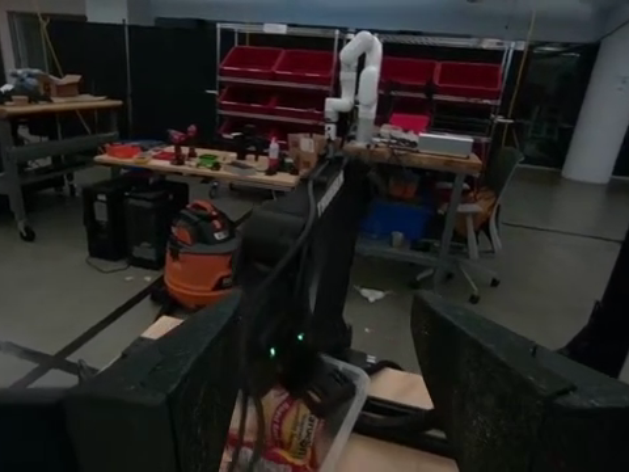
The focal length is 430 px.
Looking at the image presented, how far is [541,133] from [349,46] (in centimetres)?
420.2

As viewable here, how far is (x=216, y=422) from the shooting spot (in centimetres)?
7.9

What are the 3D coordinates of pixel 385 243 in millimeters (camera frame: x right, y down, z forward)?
(490, 51, 2958)

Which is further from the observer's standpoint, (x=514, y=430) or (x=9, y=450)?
(x=514, y=430)

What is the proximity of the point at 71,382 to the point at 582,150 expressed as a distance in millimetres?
6033

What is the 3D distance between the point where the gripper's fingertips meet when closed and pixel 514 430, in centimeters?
5.1

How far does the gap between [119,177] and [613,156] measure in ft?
18.84

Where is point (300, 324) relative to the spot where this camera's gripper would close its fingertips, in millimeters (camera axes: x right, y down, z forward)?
(-21, 73, 337)

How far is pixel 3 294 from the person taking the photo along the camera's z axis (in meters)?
2.54

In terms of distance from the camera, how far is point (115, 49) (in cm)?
478.0

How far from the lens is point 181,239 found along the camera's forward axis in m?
2.42

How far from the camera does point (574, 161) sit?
555.6 centimetres

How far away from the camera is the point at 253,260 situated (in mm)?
426

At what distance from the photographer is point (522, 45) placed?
177.43 inches

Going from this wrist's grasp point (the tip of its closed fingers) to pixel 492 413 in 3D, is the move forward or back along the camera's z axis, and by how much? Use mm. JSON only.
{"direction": "back", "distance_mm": 36}

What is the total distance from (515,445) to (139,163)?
3.25 metres

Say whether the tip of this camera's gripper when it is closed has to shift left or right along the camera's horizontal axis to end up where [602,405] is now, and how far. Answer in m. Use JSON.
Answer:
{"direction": "right", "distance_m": 0.031}

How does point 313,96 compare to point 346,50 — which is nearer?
point 346,50

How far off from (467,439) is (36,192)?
4927 millimetres

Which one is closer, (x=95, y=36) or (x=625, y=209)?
(x=95, y=36)

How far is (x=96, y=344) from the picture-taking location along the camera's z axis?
7.194 ft

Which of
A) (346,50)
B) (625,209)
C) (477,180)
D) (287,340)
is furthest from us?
(625,209)

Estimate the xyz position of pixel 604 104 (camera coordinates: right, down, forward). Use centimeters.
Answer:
(352.4, -160.1, 526.6)

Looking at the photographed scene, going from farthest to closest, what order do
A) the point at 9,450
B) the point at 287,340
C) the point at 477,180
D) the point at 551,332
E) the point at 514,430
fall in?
1. the point at 477,180
2. the point at 551,332
3. the point at 287,340
4. the point at 514,430
5. the point at 9,450

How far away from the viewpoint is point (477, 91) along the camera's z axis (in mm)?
3954

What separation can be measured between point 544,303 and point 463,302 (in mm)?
612

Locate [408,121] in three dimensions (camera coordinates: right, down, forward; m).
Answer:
(0.725, -0.892, 3.337)
